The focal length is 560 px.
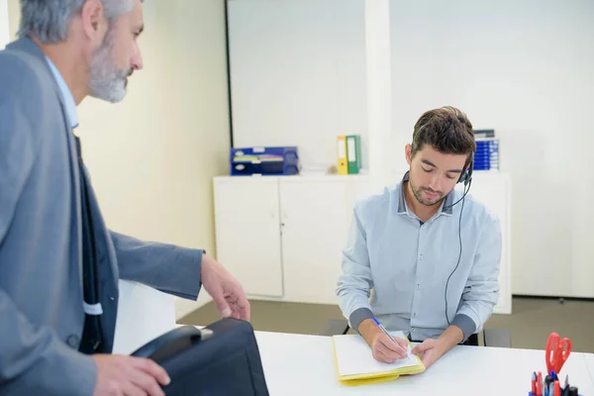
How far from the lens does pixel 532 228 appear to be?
4602 millimetres

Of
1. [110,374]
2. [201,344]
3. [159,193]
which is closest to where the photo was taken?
[110,374]

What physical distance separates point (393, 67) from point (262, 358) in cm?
367

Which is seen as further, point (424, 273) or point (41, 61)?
point (424, 273)

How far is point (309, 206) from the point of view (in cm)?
466

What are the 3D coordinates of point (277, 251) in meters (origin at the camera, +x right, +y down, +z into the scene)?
(-0.16, 0.46, 4.79)

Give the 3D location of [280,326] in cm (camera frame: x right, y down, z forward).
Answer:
(-12, 95, 417)

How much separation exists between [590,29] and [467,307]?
3439mm

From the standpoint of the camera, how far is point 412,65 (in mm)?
4730

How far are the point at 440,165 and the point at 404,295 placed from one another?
49cm

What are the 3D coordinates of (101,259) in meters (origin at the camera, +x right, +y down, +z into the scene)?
(-0.38, 0.12, 1.09)

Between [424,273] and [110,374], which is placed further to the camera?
[424,273]

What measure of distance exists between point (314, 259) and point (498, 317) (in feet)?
4.92

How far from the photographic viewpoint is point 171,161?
443cm

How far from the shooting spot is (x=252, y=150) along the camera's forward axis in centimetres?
492

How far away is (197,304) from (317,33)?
2586 mm

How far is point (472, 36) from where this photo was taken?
180 inches

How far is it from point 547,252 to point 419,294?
3091 mm

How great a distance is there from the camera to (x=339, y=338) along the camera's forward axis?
1.74 meters

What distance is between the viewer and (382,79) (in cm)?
382

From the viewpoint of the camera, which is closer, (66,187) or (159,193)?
(66,187)

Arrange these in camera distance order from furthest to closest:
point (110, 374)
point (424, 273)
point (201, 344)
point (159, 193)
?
point (159, 193) → point (424, 273) → point (201, 344) → point (110, 374)

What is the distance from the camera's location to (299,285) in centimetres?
476
